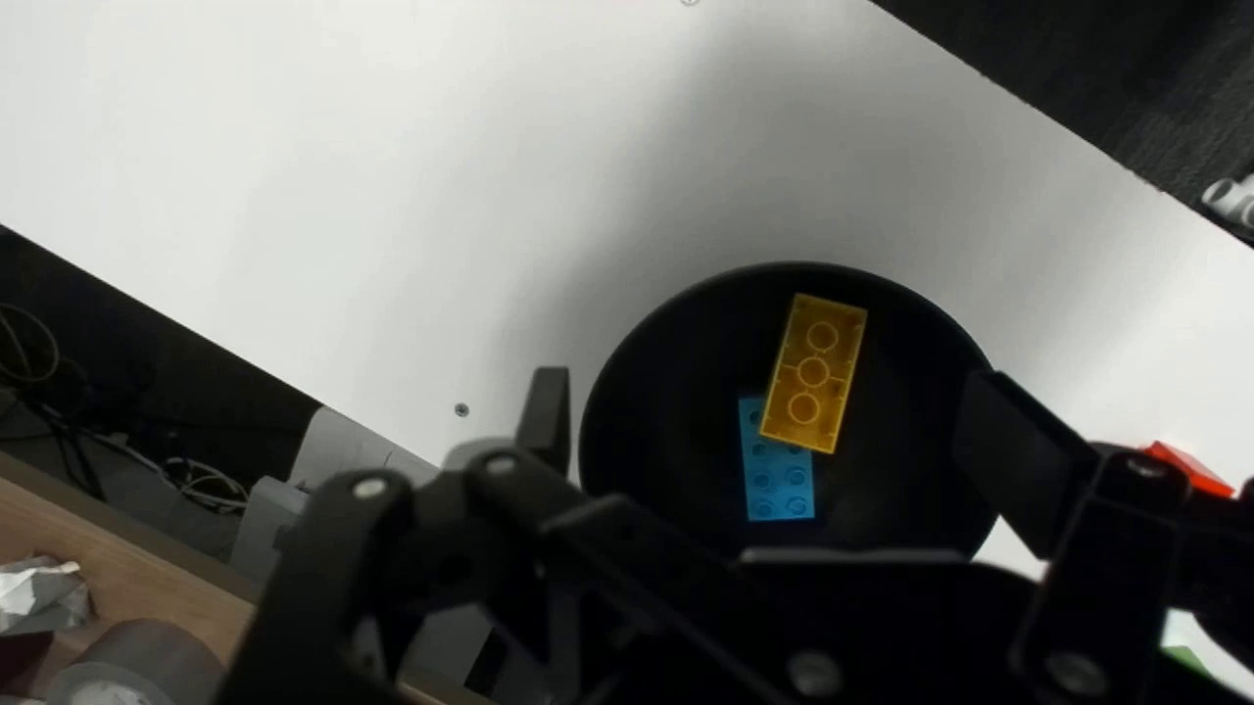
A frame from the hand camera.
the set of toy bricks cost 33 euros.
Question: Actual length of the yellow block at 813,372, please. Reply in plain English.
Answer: The length of the yellow block at 813,372 is about 6.2 cm.

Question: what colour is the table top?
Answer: the table top is white.

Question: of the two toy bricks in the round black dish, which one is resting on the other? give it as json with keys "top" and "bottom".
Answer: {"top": "yellow brick", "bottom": "blue brick"}

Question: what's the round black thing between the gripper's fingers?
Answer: a black bowl or plate

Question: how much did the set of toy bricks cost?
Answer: 33 euros

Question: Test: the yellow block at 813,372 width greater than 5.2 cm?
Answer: Nope.

